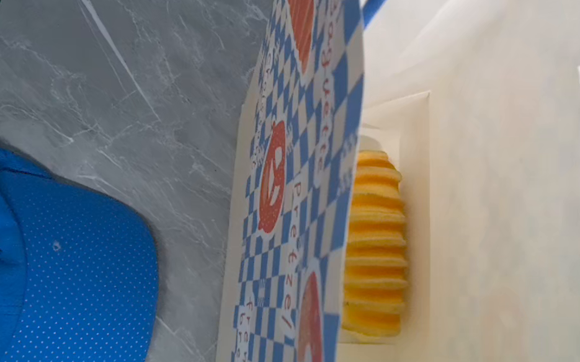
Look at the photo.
**Question:** the depth at point (325,62)? Use a full sentence.
**Answer:** The picture puts point (325,62) at a depth of 102 millimeters.

**Question:** Taking point (296,162) as the closer one, how much farther is point (57,62)? Use a full sentence.
**Answer:** The depth offset of point (57,62) relative to point (296,162) is 243 millimeters.

**Question:** Report the depth value at point (223,145). Use a full sentence.
**Answer:** Point (223,145) has a depth from the camera of 374 millimeters.

**Question:** does point (13,64) exceed 600 millimeters in distance from the camera
Answer yes or no.
**Answer:** No

**Question:** Is point (140,266) at a shallower depth than point (34,9)? Answer yes or no.
**Answer:** Yes

